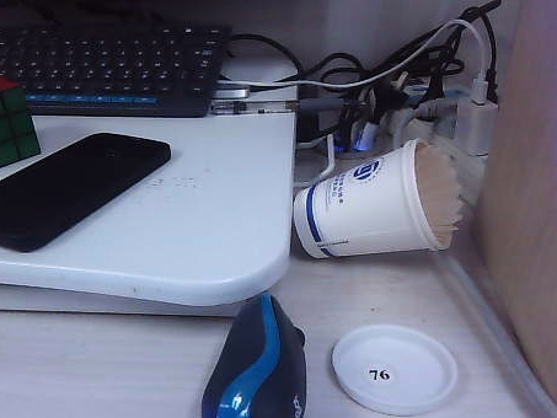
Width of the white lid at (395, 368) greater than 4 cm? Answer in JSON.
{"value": true}
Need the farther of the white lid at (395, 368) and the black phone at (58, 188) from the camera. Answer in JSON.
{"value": "black phone"}
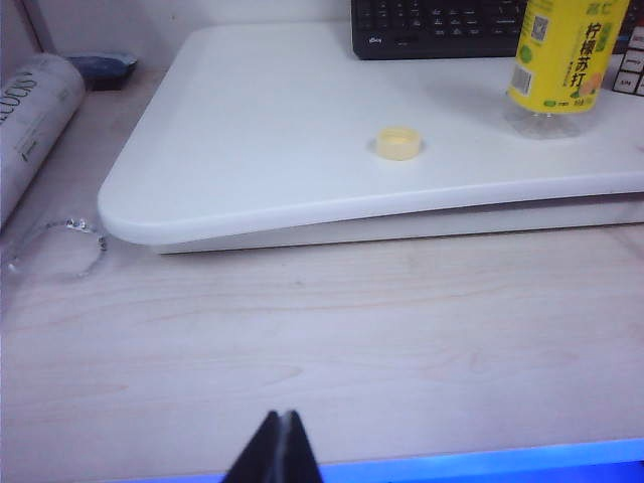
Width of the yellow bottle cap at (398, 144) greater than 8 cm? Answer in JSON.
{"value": false}
